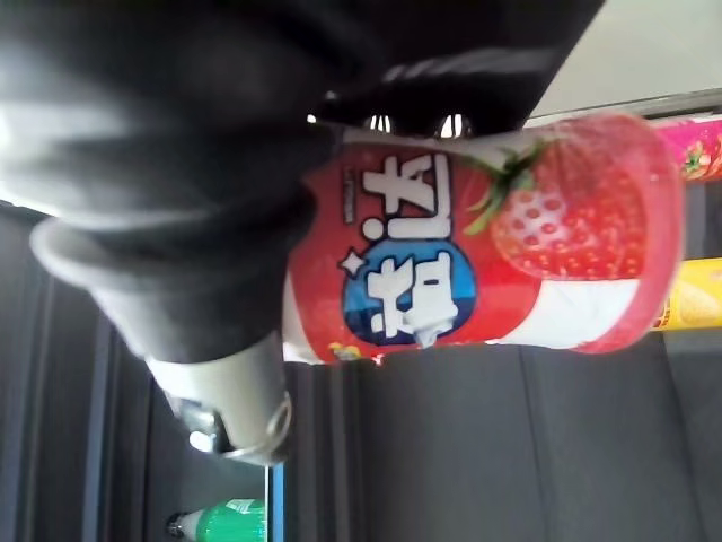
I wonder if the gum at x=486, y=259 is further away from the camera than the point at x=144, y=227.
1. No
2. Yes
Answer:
2
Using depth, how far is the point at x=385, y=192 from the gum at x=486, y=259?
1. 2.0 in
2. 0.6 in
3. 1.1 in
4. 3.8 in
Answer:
3
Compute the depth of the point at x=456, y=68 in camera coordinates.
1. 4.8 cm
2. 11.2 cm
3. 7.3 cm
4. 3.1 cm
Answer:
3
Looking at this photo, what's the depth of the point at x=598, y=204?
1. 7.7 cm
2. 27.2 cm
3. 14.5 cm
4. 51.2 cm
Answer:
1
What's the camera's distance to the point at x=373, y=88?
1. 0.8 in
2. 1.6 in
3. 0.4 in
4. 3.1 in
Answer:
4
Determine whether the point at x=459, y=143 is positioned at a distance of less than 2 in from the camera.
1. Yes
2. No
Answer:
2
